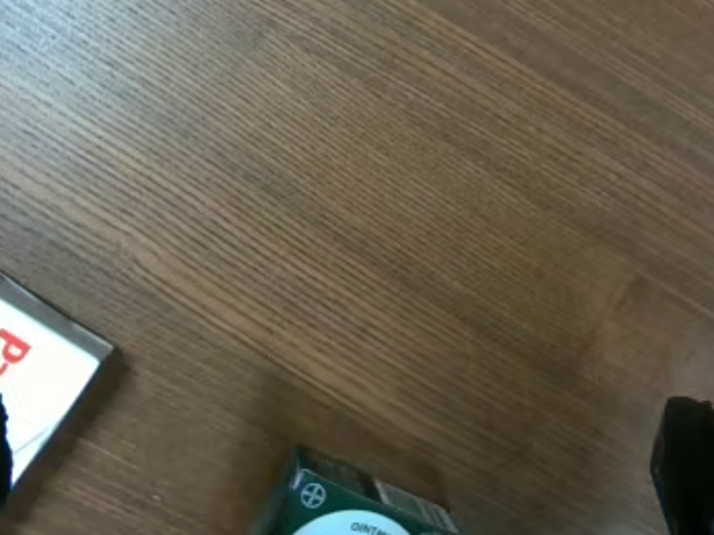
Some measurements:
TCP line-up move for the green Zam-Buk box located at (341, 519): 0.002 m to the right, 0.114 m down.
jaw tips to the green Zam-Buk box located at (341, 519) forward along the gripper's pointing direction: 0.074 m.
